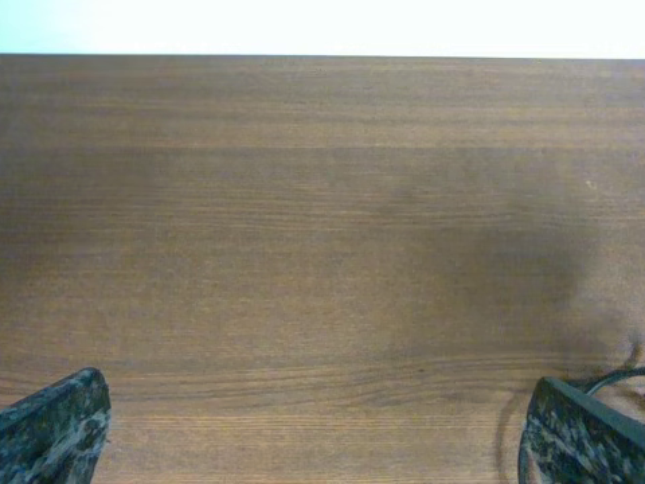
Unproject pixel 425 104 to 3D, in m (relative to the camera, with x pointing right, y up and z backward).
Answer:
(0.125, 0.167, -0.527)

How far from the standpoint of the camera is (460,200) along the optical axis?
1.531 ft

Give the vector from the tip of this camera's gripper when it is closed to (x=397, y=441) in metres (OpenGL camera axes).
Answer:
(0.062, -0.132, -0.266)

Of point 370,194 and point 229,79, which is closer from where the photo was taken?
point 370,194

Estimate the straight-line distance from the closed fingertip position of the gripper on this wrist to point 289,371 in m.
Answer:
0.302

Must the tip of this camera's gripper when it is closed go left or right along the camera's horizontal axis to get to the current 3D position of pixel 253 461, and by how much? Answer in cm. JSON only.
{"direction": "left", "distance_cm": 5.6}

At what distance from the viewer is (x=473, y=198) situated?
0.469 m

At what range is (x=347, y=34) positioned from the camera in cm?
53.3

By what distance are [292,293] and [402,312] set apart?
4.16 inches

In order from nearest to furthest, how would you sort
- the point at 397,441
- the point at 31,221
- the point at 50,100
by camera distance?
1. the point at 397,441
2. the point at 31,221
3. the point at 50,100

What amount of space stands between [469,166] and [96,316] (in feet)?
1.358

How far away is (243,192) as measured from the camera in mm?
466

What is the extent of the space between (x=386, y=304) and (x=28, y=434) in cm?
36.3

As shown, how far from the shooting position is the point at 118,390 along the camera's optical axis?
376 millimetres

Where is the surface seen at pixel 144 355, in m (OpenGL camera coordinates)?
(-0.159, -0.101, -0.389)

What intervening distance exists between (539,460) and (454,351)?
1.040ft

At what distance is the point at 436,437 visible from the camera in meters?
0.363

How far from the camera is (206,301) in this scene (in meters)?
0.413

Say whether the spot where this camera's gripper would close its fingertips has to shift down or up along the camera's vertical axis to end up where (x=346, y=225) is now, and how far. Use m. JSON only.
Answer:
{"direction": "up", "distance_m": 0.051}

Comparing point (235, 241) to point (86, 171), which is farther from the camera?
point (86, 171)

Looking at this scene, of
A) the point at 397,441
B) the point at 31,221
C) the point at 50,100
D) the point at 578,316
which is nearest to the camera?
the point at 397,441

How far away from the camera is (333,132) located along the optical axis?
0.505m

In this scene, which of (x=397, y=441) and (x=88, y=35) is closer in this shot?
(x=397, y=441)

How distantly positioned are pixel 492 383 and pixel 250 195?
0.298 m

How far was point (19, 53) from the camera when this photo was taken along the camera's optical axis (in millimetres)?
552

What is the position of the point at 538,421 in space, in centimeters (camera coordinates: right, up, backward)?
(4.7, -3.9, -9.3)

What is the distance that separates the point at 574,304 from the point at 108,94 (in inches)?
22.27
